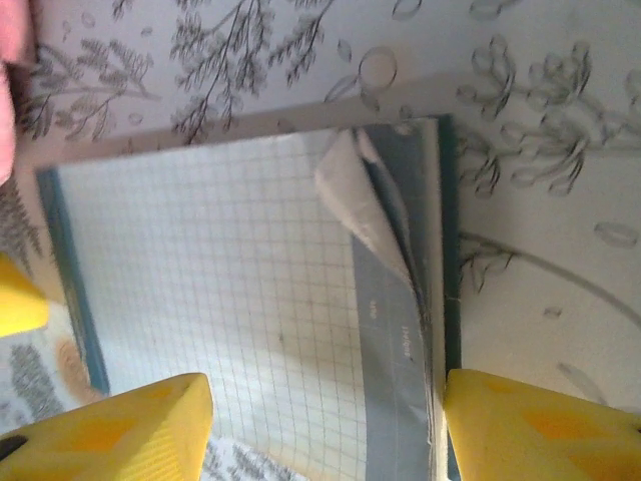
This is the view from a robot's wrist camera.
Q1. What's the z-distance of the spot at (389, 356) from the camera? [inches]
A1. The spot at (389, 356) sits about 3.6 in away.

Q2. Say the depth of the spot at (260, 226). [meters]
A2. Roughly 0.104 m.

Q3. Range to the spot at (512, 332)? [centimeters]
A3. Estimated at 8.7 cm.

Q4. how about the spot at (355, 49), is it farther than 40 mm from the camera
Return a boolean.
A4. True

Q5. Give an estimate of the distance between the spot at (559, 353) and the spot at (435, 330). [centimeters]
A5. roughly 2.6 cm

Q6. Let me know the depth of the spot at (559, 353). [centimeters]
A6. Approximately 8.3 cm.

